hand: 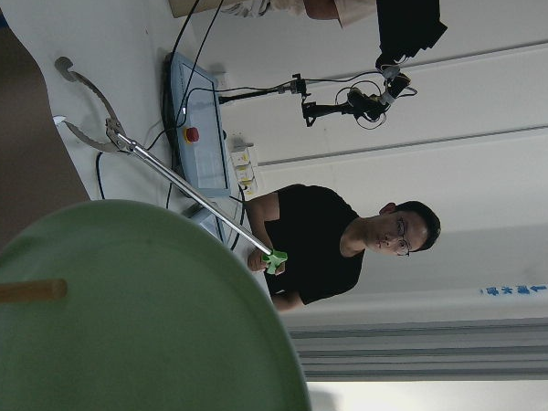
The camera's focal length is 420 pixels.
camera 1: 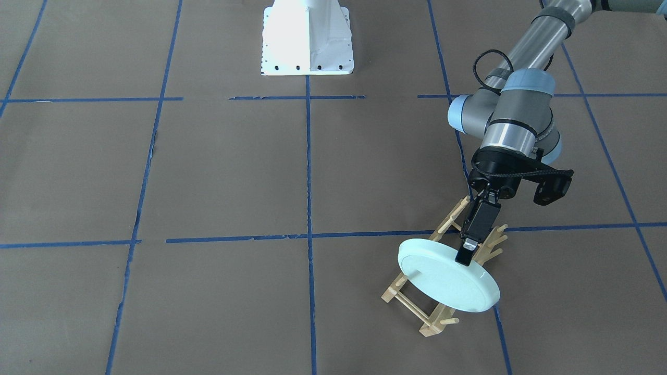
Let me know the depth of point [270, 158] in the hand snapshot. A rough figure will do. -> 96 inches
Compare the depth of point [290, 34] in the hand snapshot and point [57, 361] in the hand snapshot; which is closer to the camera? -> Point [57, 361] in the hand snapshot
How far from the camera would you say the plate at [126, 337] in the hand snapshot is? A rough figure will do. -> 8 inches
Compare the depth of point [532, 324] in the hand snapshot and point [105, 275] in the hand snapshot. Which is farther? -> Point [532, 324] in the hand snapshot
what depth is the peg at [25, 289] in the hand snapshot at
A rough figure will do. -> 8 inches
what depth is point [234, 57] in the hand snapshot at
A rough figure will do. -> 87 inches
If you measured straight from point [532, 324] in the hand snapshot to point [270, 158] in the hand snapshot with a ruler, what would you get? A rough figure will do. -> 82 inches
